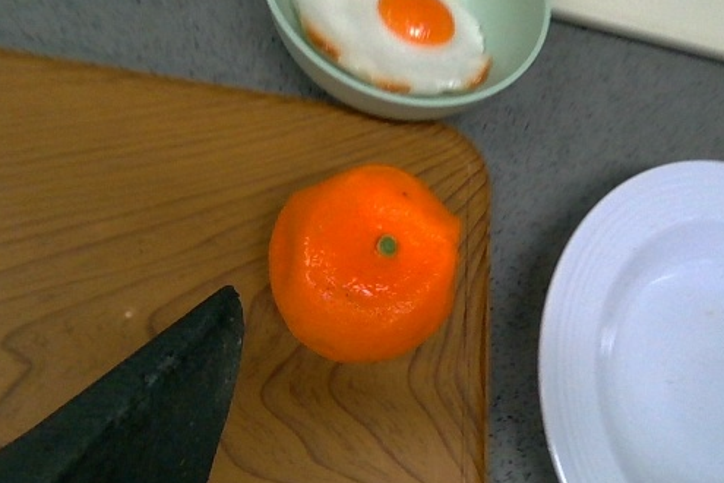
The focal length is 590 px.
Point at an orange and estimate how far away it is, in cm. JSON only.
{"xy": [364, 264], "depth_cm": 19.7}
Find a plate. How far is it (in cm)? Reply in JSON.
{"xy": [650, 343], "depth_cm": 28.9}
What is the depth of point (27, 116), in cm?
23.9
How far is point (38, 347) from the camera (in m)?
0.212
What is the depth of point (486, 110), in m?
0.316
